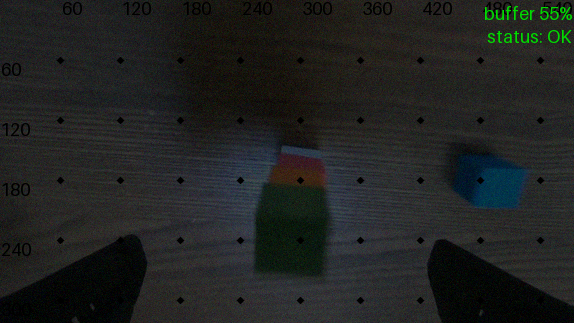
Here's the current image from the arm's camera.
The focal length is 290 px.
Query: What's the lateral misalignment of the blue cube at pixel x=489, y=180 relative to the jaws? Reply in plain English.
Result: The horizontal offset in the image from the tool tip to the blue cube at pixel x=489, y=180 is 12.0 cm to the right.
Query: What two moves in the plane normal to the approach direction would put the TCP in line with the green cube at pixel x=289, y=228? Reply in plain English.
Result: The lateral and vertical move bringing the gripper in line with the green cube at pixel x=289, y=228 is 0.1 cm to the right and 0.4 cm up.
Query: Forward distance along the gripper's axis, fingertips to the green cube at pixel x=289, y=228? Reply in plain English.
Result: Depth-wise, along the approach, the green cube at pixel x=289, y=228 lies in front of the fingers by 0.9 cm.
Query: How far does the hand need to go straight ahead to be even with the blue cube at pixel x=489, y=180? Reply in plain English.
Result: The approach-axis offset between the TCP and the blue cube at pixel x=489, y=180 is 7.8 cm.
